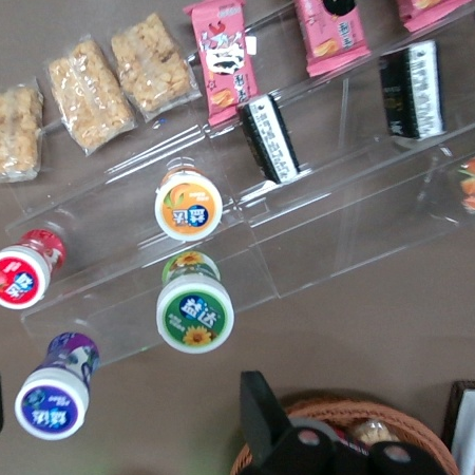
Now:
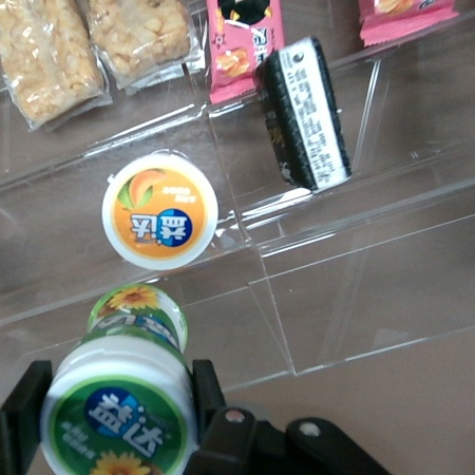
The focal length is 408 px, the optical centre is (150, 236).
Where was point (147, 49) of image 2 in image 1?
[163, 94]
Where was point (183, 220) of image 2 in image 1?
[202, 210]
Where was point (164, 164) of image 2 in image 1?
[187, 179]
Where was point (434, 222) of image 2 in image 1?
[377, 188]
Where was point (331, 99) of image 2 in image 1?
[284, 128]
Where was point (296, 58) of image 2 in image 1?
[259, 107]
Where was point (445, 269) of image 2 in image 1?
[389, 222]
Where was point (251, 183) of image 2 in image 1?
[243, 174]
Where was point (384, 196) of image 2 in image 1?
[340, 174]
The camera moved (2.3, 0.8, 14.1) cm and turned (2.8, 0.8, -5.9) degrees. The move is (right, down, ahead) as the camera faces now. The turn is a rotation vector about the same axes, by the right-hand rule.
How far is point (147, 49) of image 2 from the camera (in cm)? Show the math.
In image 1: (163, 94)
Lens distortion: small
Corrected for the turn = (163, 94) rotated by (-2.8, -0.8, 5.9) degrees = (170, 118)
Parallax in y = 118 − 49 = 69 px
Pixels from centre = 118 − 236 = -118 px
Depth = (focal length × move down − pixels from centre × move ahead) ÷ parallax = (408 × 0.8 − (-118) × 14.1) ÷ 69 = (326.4 − (-1663.8)) ÷ 69 = 1990.2 ÷ 69 = 28.8 cm
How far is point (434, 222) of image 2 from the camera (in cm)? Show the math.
In image 1: (377, 188)
Lens distortion: small
Corrected for the turn = (377, 188) rotated by (-2.8, -0.8, 5.9) degrees = (372, 231)
Parallax in x = 372 − 434 = -62 px
Pixels from centre = 372 − 150 = 222 px
Depth = (focal length × move right − pixels from centre × move ahead) ÷ parallax = (408 × 2.3 − 222 × 14.1) ÷ (-62) = (938.4 − 3130.2) ÷ (-62) = -2191.8 ÷ (-62) = 35.4 cm
